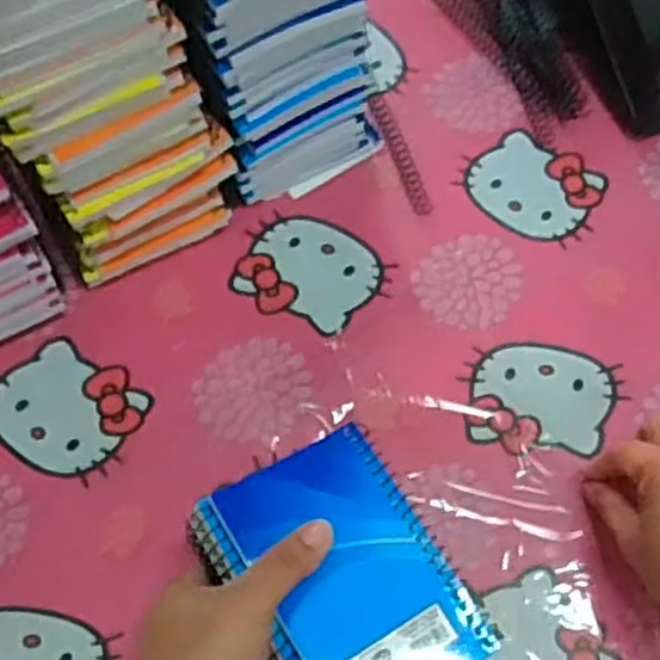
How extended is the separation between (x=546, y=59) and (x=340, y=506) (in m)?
0.362

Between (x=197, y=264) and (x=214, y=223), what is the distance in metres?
0.027

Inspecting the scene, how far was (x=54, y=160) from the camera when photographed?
1.493 ft

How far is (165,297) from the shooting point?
1.762ft

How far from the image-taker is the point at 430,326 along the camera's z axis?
523 mm

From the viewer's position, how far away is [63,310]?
0.529 meters

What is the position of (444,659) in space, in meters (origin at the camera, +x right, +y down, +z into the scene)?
(0.053, 0.152, 0.382)

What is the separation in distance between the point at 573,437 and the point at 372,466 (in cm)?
13.6

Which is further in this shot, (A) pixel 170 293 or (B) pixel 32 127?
(A) pixel 170 293

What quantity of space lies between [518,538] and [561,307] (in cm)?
15.0

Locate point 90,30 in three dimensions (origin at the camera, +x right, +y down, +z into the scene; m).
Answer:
(-0.104, -0.129, 0.411)

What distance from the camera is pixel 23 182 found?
0.456 meters

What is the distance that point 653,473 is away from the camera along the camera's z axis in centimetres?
40.4

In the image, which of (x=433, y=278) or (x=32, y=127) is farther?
(x=433, y=278)

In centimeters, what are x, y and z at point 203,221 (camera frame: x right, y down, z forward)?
(-7.5, -6.3, 54.2)

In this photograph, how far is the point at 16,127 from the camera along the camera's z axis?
1.403 feet

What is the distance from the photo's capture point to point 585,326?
0.522 metres

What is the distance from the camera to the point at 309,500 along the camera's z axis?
408 mm

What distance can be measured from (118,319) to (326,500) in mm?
194

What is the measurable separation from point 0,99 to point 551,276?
0.316m
